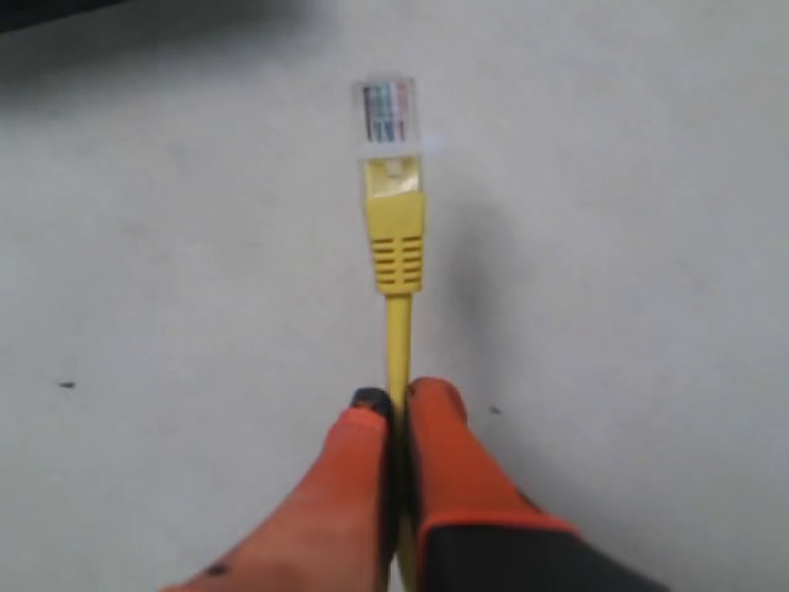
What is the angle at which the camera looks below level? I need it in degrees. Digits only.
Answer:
78
